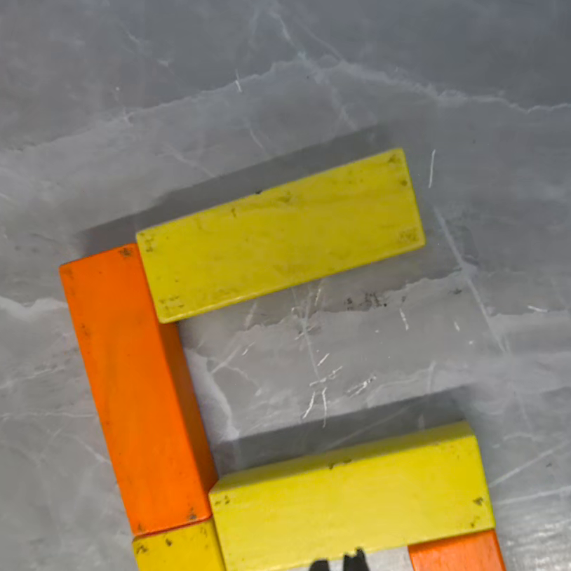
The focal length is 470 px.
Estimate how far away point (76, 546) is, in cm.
18.0
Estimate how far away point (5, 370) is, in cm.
17.7
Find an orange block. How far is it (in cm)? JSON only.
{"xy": [132, 348], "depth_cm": 15.7}
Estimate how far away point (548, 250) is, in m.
0.157
